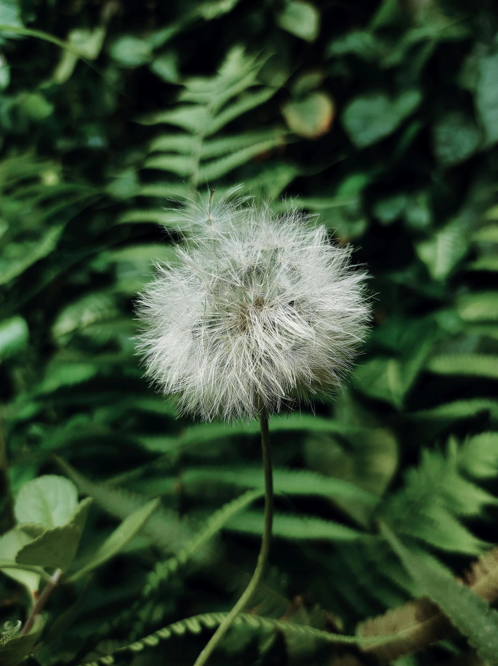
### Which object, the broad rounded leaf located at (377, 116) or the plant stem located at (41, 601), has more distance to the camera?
The broad rounded leaf.

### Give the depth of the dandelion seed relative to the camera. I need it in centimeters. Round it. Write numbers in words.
Twelve centimetres.

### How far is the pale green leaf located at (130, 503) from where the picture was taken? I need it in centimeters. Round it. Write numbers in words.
Sixteen centimetres.

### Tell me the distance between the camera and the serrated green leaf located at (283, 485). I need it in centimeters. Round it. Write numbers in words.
Eighteen centimetres.

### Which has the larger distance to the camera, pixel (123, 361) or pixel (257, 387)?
Pixel (123, 361).

